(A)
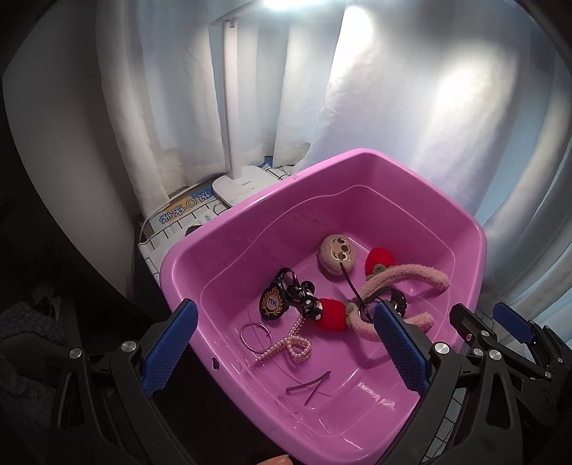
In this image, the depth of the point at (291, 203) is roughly 268 mm.
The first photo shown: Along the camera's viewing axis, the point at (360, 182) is 352 mm out.
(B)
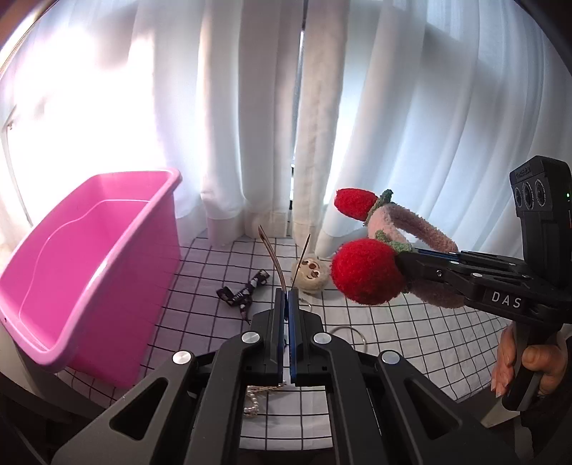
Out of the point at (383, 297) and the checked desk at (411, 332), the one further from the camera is the checked desk at (411, 332).
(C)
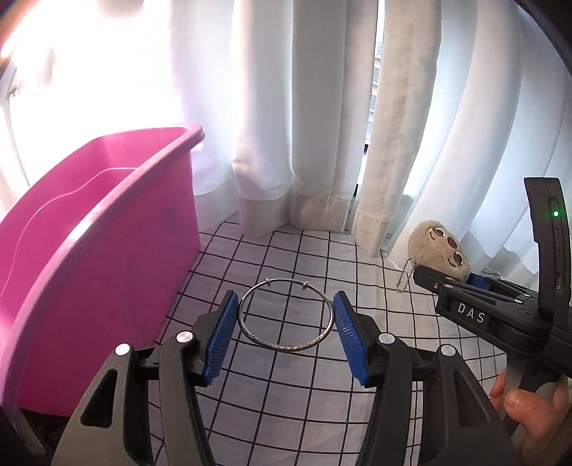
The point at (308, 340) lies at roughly 246 mm from the camera.
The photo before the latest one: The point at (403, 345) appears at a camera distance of 326 mm.
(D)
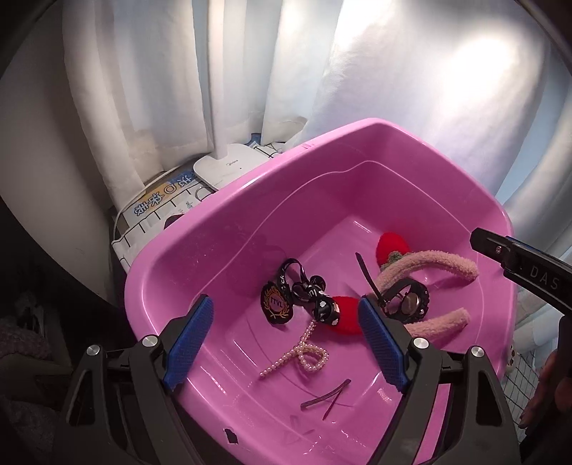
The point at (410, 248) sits 328 mm from the camera.
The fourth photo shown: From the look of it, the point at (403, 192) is 293 mm from the camera.
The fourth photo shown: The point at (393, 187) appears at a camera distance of 301 mm.
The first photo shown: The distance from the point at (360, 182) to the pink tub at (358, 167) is 33 mm.
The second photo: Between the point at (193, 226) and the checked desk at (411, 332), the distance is 510 mm.
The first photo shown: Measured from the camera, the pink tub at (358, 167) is 326 mm away.
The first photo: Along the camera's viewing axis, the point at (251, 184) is 511 mm out.
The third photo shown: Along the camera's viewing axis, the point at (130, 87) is 245 mm out.
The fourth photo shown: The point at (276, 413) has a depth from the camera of 202 mm.
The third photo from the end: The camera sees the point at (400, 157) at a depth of 406 mm.
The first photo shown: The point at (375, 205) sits 362 mm from the camera.
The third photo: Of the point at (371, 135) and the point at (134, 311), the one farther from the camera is the point at (371, 135).
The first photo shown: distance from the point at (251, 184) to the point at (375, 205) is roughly 292 mm
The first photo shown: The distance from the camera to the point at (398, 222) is 342 mm.
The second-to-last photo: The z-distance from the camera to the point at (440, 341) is 241 mm.
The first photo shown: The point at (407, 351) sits 70 mm from the camera.
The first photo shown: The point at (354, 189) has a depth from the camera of 358 mm.
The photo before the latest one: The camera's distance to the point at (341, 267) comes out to 331 mm.
